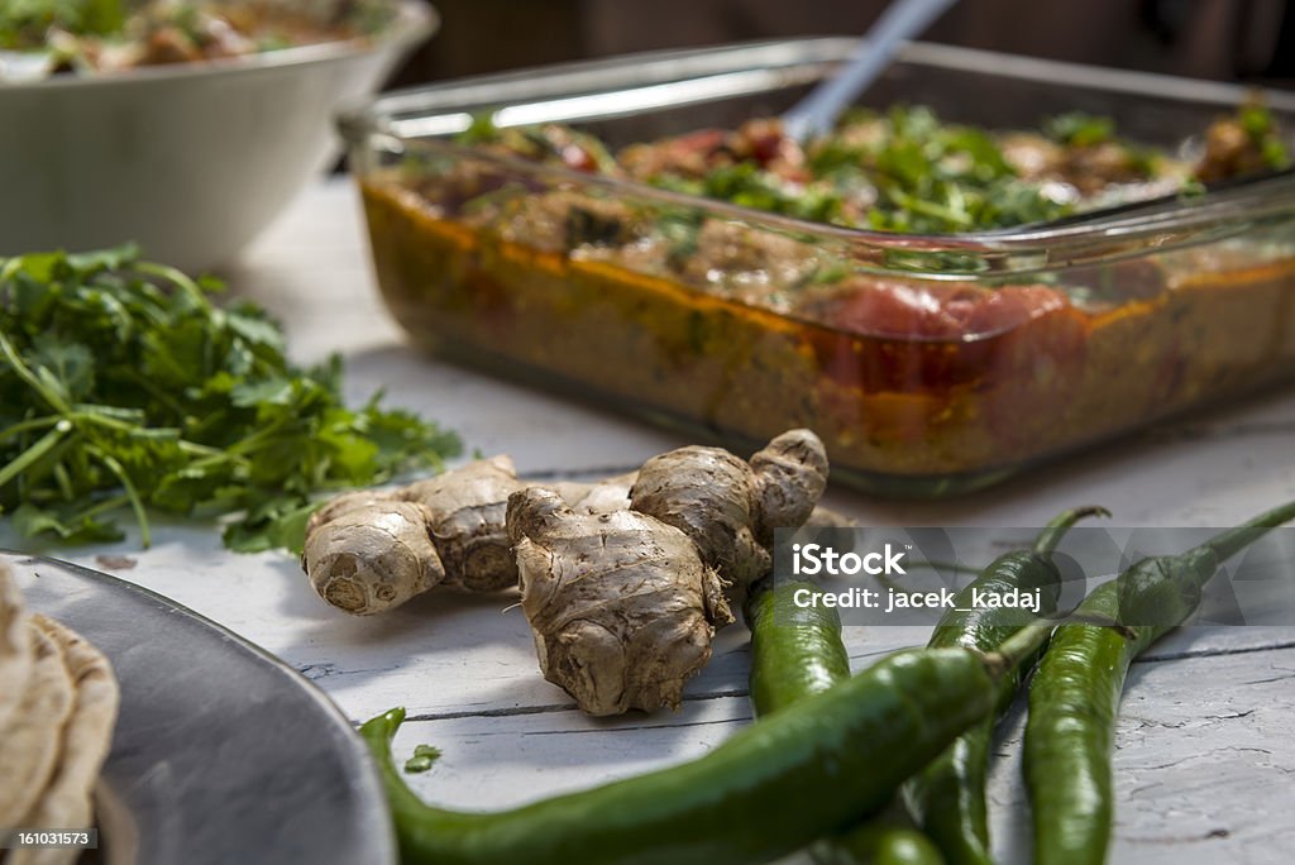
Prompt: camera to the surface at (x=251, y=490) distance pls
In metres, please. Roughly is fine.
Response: About 0.59 m.

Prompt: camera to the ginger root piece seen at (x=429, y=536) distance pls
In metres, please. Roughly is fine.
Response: About 0.53 m.

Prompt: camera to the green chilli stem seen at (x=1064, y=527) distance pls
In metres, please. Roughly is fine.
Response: About 0.54 m.

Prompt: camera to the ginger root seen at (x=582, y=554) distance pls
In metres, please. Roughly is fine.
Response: About 0.49 m.

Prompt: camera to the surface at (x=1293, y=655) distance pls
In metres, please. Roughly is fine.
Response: About 0.52 m.

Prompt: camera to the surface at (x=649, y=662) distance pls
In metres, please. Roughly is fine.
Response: About 0.48 m.

